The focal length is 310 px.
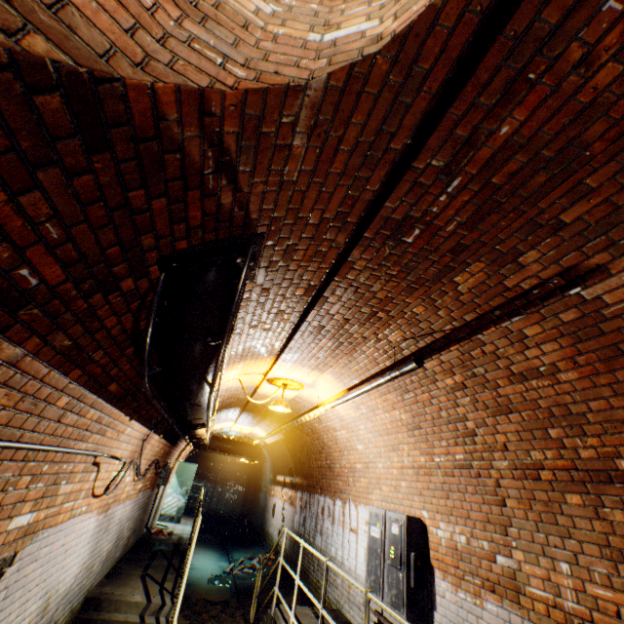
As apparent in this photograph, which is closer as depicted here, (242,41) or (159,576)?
(242,41)

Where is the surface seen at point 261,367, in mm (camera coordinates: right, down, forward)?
(-924, 1014, 5742)

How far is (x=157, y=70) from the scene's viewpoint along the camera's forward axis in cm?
114

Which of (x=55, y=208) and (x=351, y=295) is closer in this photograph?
(x=55, y=208)

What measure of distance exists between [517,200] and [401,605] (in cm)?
521

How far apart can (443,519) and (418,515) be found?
22.7 inches

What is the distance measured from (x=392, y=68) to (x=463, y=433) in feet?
12.7

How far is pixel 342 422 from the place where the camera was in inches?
263

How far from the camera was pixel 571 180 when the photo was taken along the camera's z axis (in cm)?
180

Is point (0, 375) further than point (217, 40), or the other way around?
point (0, 375)

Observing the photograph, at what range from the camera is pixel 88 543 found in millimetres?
4297

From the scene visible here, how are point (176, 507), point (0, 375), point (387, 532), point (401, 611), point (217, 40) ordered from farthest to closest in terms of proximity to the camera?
1. point (176, 507)
2. point (387, 532)
3. point (401, 611)
4. point (0, 375)
5. point (217, 40)

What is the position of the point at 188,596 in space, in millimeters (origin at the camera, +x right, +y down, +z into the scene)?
(-3311, 7629, 8375)

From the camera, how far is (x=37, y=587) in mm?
3080

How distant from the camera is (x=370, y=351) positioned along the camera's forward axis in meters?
4.29

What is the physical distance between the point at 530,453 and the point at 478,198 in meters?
2.70

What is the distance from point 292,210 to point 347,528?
286 inches

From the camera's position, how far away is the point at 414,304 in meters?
3.17

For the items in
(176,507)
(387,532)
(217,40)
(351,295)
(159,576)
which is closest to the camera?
(217,40)

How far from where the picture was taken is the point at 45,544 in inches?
116

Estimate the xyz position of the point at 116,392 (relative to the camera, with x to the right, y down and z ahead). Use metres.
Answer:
(-1.89, 0.78, 3.01)

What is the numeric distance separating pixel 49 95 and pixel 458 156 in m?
1.76

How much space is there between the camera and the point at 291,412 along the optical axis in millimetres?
8734
